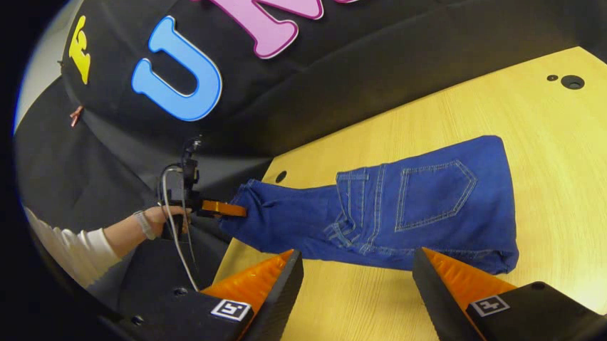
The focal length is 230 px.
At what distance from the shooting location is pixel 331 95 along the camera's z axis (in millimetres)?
498

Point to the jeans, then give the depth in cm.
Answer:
(405, 205), 30.3 cm

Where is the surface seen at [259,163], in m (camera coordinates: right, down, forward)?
(-0.162, -0.027, 0.824)

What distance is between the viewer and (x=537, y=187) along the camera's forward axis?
0.170m

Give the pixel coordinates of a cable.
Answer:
(174, 233)

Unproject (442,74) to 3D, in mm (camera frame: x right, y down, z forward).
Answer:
(286, -232, 376)

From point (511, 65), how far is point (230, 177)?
988mm

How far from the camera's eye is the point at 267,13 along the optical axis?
1.148 feet

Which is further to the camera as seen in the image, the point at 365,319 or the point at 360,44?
the point at 360,44

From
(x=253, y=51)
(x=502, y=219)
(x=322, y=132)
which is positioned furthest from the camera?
(x=322, y=132)

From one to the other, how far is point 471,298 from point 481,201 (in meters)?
0.197

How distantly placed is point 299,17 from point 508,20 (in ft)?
1.403

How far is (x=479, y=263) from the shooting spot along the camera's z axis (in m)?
0.179

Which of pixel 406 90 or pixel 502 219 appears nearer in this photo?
pixel 502 219

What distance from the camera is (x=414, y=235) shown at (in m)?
0.264

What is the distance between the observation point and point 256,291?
104 millimetres

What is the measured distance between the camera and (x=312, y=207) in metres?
0.484

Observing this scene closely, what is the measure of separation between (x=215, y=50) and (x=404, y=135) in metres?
0.486

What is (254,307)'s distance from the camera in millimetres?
88
